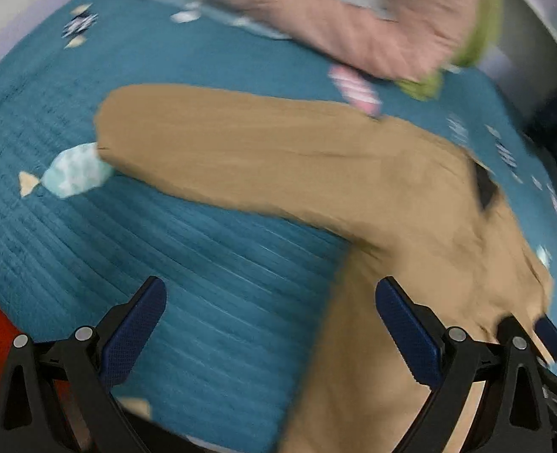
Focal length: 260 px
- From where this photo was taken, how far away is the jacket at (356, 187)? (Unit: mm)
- I'd say 296 mm.
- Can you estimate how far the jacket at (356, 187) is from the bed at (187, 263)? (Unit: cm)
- Approximately 20.4 cm.
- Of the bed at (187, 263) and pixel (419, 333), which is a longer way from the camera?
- The bed at (187, 263) is the farther one.
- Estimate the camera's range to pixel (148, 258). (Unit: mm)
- About 219 mm from the camera.
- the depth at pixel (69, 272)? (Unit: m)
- The depth is 0.188 m.
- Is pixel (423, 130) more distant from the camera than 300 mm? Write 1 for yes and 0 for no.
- 1
